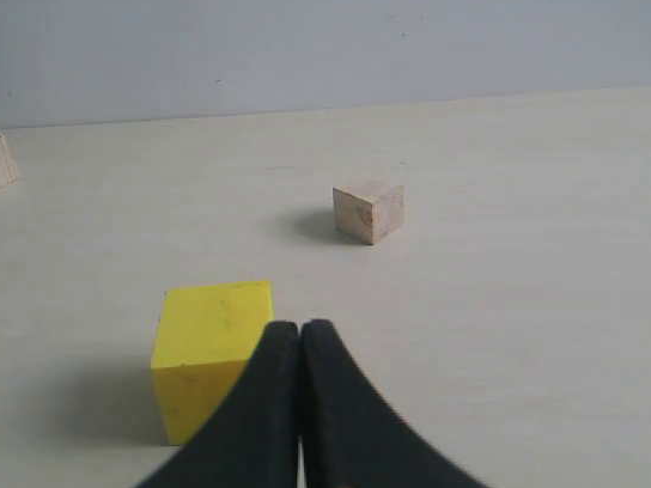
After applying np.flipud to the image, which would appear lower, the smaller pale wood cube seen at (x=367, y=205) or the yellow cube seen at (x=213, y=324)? the smaller pale wood cube
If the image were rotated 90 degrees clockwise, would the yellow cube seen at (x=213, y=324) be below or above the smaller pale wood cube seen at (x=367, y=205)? above
